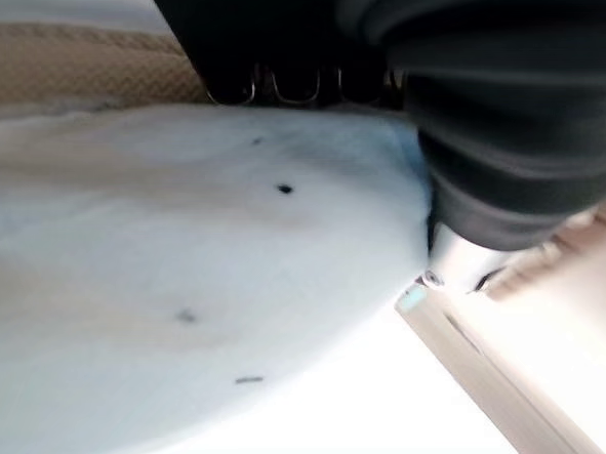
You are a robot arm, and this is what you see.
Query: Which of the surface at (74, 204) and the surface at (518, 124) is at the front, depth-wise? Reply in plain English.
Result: From the camera's viewpoint, the closer of the surface at (74, 204) and the surface at (518, 124) is the surface at (518, 124).
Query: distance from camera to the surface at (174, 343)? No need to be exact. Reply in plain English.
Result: Looking through the camera, the surface at (174, 343) is about 10 cm away.
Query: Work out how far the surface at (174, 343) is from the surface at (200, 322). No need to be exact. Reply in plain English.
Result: The surface at (174, 343) and the surface at (200, 322) sit about 1 cm from each other.
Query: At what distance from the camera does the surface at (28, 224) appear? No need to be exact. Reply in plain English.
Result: The estimated depth of the surface at (28, 224) from the camera is 9 cm.
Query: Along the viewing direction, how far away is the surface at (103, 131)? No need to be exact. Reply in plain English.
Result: As far as I can tell, the surface at (103, 131) is 11 cm from the camera.
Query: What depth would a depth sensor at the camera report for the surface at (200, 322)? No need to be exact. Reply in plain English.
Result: The distance between the camera and the surface at (200, 322) comes out to 10 cm.
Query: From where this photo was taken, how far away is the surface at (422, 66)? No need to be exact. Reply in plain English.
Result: The camera sees the surface at (422, 66) at a depth of 8 cm.
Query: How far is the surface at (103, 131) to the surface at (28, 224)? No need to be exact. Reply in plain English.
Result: Taking depth into account, the surface at (103, 131) and the surface at (28, 224) are 4 cm apart.
